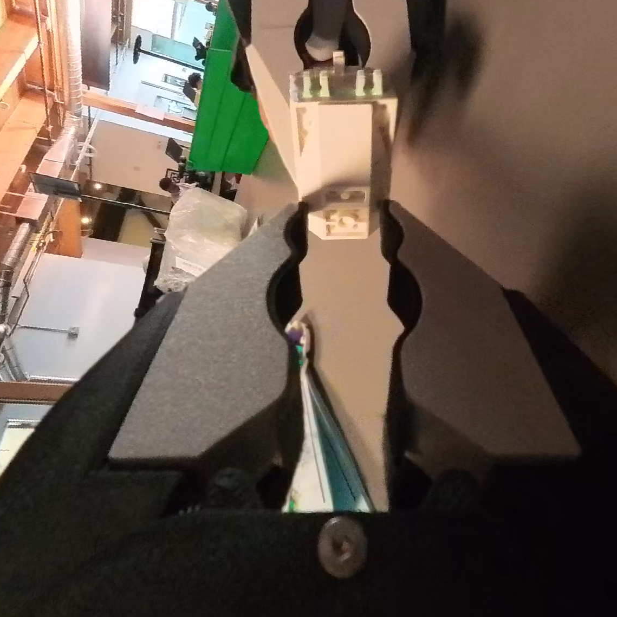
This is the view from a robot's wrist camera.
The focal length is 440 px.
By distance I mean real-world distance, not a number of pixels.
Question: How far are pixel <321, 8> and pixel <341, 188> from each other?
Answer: approx. 0.125 metres

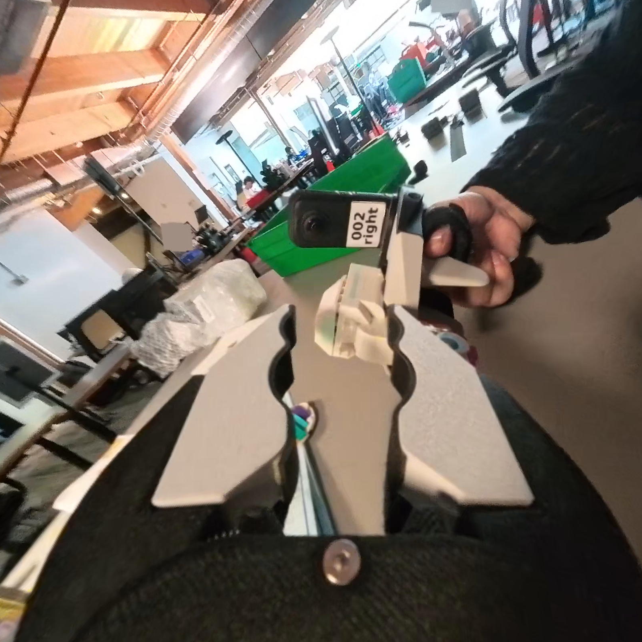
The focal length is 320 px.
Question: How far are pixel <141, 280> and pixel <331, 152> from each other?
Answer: approx. 1.687 metres

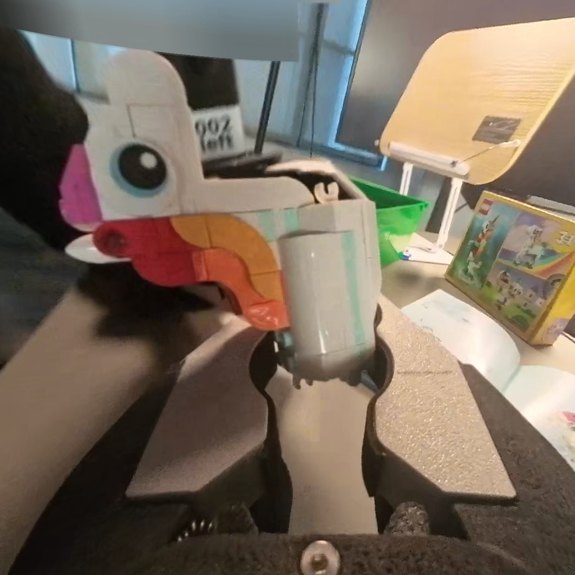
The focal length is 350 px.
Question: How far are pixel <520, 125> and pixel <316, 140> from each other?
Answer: approx. 2.551 metres

